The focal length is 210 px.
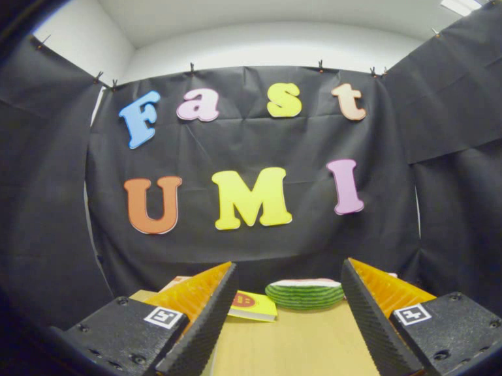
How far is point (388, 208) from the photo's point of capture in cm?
94.1

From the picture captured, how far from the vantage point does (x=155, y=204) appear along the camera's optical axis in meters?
1.028

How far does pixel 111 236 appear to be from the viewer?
98.5 centimetres

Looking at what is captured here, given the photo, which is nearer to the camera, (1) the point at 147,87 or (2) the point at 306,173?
(2) the point at 306,173

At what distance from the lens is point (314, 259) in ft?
3.033

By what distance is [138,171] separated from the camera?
106.4cm

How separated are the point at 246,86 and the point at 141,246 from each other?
1.150m

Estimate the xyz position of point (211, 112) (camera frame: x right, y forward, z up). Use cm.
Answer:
(-23.0, 109.1, 46.7)

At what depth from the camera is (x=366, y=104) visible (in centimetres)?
104.2

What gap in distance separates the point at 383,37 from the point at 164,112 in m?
1.899

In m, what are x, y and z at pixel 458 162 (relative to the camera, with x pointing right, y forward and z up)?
(0.925, 0.621, 0.132)

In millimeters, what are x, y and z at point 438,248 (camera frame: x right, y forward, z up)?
(949, 751, -380)

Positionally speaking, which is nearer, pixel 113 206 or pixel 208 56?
pixel 113 206

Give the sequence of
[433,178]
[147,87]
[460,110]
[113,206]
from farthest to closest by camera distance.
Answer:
1. [147,87]
2. [113,206]
3. [433,178]
4. [460,110]

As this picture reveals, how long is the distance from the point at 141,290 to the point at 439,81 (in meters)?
1.979

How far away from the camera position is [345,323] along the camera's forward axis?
0.508 metres

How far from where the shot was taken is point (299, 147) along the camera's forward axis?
1.043 meters

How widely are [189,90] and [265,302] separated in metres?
1.312

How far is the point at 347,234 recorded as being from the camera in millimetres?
943

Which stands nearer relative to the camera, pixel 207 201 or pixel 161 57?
pixel 207 201

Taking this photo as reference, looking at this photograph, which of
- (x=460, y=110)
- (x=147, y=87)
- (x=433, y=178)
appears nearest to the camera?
(x=460, y=110)

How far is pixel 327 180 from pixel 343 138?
0.288 m

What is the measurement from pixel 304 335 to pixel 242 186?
30.54 inches
